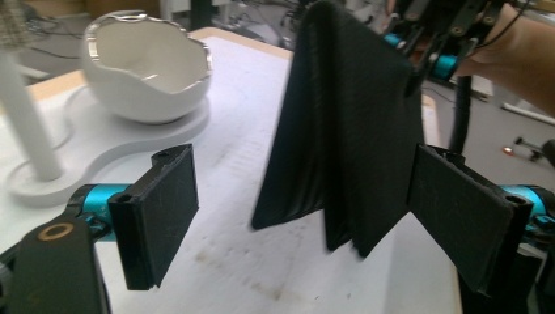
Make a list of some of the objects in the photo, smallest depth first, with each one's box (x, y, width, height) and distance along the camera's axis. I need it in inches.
1. white lamp: [0, 0, 62, 182], 8.6 in
2. white ceramic bowl: [81, 12, 131, 112], 14.4 in

